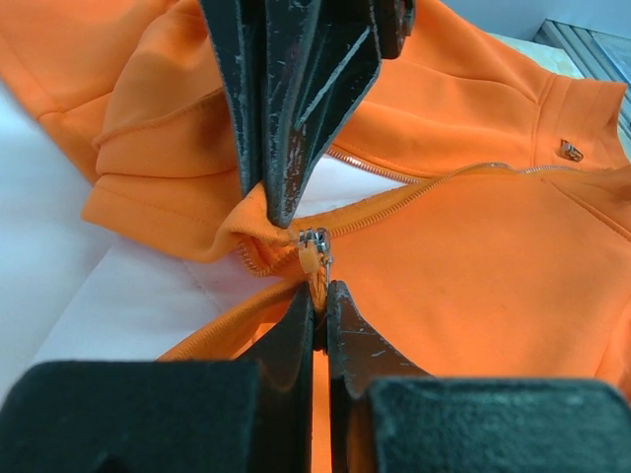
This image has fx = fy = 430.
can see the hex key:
No
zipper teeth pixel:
x=399, y=206
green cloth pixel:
Not in this picture
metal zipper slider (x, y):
x=315, y=241
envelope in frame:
No
